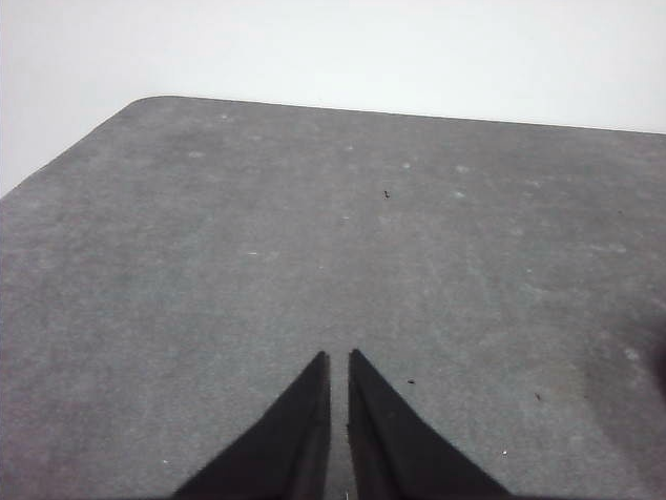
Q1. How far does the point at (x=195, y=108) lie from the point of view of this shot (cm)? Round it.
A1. The range from the camera to the point at (x=195, y=108) is 67cm.

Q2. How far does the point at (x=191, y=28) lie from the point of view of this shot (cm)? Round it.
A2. The range from the camera to the point at (x=191, y=28) is 65cm.

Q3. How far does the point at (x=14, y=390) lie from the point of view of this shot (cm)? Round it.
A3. The range from the camera to the point at (x=14, y=390) is 26cm.

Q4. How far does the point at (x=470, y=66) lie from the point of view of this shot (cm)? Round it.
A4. The range from the camera to the point at (x=470, y=66) is 68cm.

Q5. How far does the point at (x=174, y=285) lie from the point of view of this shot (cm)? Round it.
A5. The range from the camera to the point at (x=174, y=285) is 34cm.

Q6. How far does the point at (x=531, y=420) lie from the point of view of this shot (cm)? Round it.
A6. The range from the camera to the point at (x=531, y=420) is 26cm.

